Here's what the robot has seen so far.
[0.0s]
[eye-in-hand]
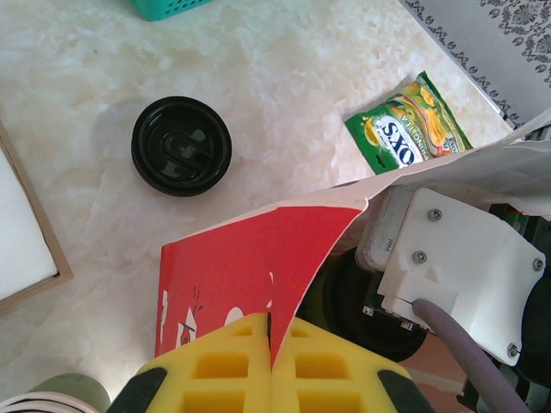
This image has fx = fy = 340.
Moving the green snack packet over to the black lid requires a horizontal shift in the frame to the left.
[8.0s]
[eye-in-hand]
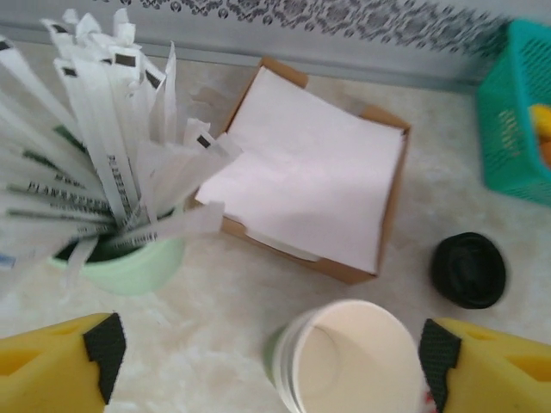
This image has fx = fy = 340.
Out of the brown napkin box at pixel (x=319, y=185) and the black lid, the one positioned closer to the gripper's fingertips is the brown napkin box.
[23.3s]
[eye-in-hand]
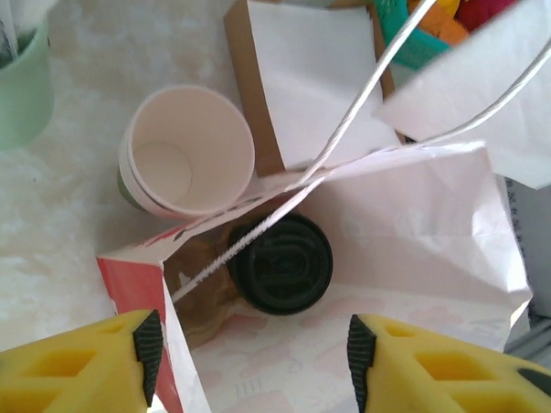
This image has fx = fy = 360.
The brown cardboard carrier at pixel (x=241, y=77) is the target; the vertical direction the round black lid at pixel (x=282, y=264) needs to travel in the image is up.
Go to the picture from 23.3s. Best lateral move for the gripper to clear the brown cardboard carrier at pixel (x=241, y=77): right.
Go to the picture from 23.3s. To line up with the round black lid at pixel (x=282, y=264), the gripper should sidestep right.
